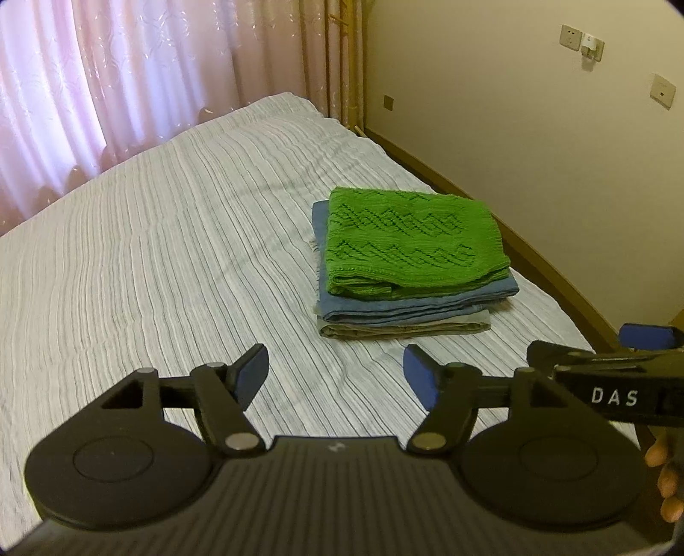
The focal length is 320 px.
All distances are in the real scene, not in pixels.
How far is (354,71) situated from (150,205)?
4.558 feet

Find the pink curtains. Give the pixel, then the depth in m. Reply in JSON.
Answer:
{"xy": [107, 76], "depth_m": 0.922}

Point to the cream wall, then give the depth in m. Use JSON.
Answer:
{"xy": [514, 107], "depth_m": 1.029}

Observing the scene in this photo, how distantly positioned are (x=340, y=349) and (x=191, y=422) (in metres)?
0.261

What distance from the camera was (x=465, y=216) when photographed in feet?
1.610

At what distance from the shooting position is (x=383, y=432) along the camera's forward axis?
40.7 centimetres

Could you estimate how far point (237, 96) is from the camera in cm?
135.2

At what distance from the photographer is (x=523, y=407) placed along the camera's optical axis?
68 millimetres

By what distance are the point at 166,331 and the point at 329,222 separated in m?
0.347

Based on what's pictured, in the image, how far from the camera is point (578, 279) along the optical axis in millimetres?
1121

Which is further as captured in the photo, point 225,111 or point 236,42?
point 225,111

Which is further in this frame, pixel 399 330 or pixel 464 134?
pixel 464 134

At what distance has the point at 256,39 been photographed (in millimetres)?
1183

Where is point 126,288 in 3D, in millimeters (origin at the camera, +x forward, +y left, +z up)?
(575, 441, -24)

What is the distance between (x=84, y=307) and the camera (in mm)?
546

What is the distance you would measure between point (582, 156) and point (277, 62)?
4.694ft

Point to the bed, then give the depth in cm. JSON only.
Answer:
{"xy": [172, 239], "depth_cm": 65.2}

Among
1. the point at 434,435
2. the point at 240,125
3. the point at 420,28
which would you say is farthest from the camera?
the point at 420,28

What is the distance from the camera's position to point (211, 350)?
496 mm

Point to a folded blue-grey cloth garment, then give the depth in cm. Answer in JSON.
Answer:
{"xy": [410, 306], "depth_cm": 44.4}

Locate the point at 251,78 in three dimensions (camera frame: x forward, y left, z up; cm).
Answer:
(132.4, 41.6, 97.2)
